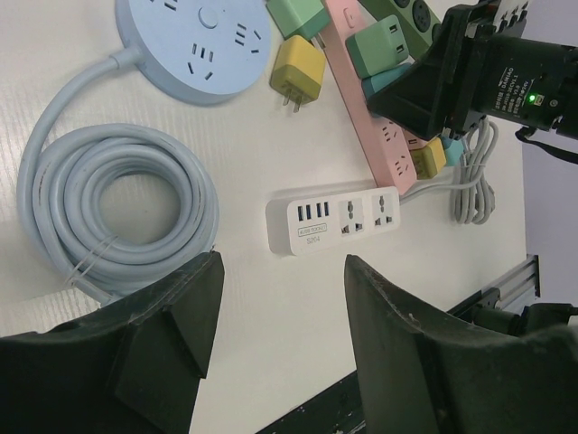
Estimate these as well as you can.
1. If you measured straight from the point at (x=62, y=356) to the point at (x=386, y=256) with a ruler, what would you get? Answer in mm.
About 408 mm.
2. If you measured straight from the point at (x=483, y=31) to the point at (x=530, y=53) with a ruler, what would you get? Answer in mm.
About 35 mm.
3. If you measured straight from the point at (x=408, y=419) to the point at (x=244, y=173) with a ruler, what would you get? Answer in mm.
About 254 mm.
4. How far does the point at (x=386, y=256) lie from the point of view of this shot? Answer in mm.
About 429 mm.
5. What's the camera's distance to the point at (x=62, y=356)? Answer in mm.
About 48 mm.
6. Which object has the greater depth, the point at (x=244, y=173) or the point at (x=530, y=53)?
The point at (x=244, y=173).
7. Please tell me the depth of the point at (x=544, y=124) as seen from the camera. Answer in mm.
About 244 mm.
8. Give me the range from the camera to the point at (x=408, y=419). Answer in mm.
About 70 mm.
